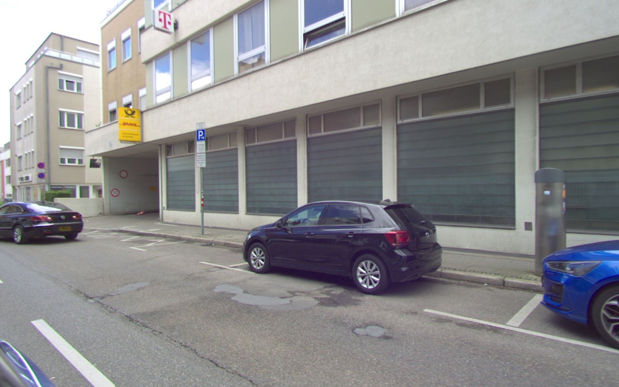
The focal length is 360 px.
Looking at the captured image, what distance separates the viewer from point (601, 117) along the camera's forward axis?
22.6 ft

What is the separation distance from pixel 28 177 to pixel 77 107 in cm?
734

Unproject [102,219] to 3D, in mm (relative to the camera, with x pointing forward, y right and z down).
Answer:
(23643, -13512, 1669)

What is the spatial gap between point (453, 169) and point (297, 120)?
18.3ft

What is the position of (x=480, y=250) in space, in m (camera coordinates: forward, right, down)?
(8.34, 4.00, 1.29)

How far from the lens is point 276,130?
13.1 m

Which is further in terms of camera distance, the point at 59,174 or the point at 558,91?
the point at 59,174

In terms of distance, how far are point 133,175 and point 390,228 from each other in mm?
25552

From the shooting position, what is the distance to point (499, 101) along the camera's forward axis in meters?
8.12

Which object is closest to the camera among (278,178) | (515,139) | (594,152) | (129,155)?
(594,152)

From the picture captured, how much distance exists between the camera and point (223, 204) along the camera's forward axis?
51.3 feet

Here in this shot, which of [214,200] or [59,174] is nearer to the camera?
[214,200]

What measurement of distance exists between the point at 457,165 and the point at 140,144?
52.1 feet

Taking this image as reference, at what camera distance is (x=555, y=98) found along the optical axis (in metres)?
7.34

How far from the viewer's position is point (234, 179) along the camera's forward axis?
1485 cm

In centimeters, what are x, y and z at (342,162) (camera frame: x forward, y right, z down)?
(1110, 103, -92)

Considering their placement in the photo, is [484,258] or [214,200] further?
[214,200]

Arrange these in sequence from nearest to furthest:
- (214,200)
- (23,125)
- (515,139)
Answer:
(515,139)
(214,200)
(23,125)

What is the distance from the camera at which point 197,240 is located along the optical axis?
12202mm

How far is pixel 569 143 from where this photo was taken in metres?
7.22

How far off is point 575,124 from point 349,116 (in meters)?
6.37

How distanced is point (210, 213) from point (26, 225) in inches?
253

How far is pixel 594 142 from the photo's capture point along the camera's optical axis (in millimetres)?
6961
